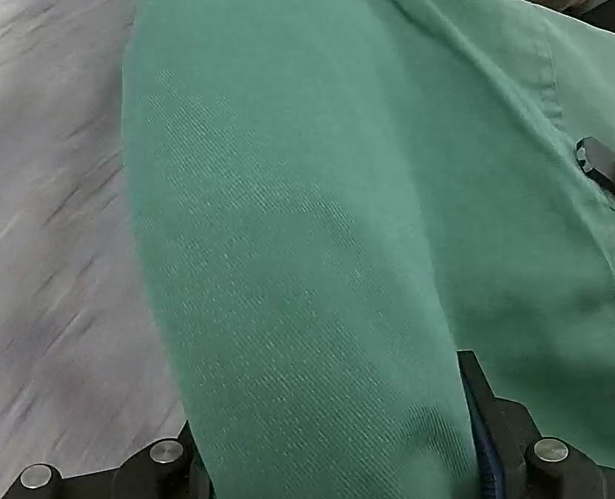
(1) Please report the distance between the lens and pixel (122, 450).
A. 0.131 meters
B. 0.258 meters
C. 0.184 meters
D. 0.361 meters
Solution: C. 0.184 meters
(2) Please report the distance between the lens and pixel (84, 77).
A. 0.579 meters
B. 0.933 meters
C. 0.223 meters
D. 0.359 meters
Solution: C. 0.223 meters
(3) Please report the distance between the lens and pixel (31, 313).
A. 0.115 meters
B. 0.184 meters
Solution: B. 0.184 meters
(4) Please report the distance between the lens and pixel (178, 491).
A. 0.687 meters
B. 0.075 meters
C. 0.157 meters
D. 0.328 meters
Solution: B. 0.075 meters
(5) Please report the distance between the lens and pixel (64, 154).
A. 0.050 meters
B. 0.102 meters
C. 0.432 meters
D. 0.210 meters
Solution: D. 0.210 meters
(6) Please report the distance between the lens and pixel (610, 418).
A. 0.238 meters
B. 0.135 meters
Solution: B. 0.135 meters
